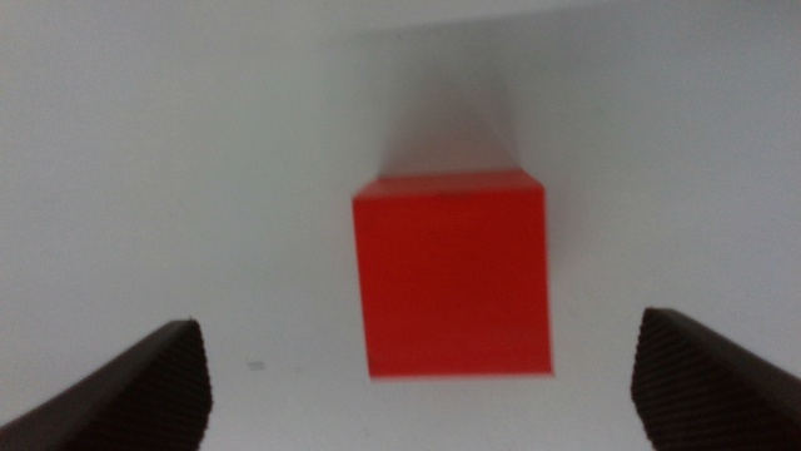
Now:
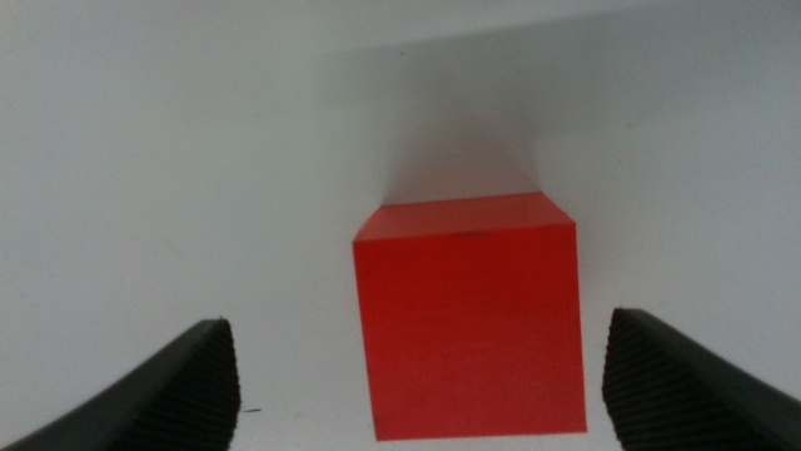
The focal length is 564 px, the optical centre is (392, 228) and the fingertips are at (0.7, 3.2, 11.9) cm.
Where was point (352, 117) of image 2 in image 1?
[353, 94]
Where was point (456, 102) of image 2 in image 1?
[445, 83]
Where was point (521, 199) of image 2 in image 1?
[501, 173]
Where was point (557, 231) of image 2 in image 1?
[529, 193]
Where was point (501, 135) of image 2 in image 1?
[484, 115]
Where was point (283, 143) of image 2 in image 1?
[290, 116]
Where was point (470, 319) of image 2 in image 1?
[454, 273]
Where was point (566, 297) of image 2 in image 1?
[535, 254]
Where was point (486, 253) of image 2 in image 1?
[466, 214]
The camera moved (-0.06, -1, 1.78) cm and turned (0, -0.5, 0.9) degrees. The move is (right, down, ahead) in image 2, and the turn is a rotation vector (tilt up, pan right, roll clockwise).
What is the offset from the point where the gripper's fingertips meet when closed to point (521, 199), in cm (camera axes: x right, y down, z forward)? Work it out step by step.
Same point in image 1: (501, 173)
Lens distortion: small
With the camera's turn undone = (501, 173) rotated by (0, 0.5, -0.9) degrees = (505, 171)
Parallax in y = 171 - 199 = -28 px
Pixels from centre = 171 - 228 = -57 px
Depth = (focal length × move down - pixels from centre × move ahead) / parallax = (564 × (-1) - (-57) × 1.78) / (-28) = (-564 - (-101.46)) / (-28) = -462.54 / (-28) = 16.5 cm
Right of the camera = (x - centre x) × depth / focal length = (521 - 392) × 16.5 / 564 = 3.8 cm
Down from the camera = (y - centre y) × depth / focal length = (199 - 228) × 16.5 / 564 = -0.8 cm
Offset = (right, down, depth) - fingertips = (3.8, -0.8, 16.5) - (0.7, 3.2, 11.9) = (3.1, -4.0, 4.6) cm
Between the fingers? no
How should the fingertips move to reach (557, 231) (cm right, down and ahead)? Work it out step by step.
Same point in image 1: (529, 193)
Lens distortion: small
With the camera's turn undone = (529, 193) rotated by (0, 0.5, -0.9) degrees = (534, 191)
Parallax in y = 191 - 231 = -40 px
Pixels from centre = 191 - 228 = -37 px
Depth = (focal length × move down - pixels from centre × move ahead) / parallax = (564 × (-1) - (-37) × 1.78) / (-40) = (-564 - (-65.86)) / (-40) = -498.14 / (-40) = 12.5 cm
Right of the camera = (x - centre x) × depth / focal length = (557 - 392) × 12.5 / 564 = 3.7 cm
Down from the camera = (y - centre y) × depth / focal length = (231 - 228) × 12.5 / 564 = 0.1 cm
Offset = (right, down, depth) - fingertips = (3.7, 0.1, 12.5) - (0.7, 3.2, 11.9) = (3.0, -3.1, 0.6) cm
Between the fingers? no
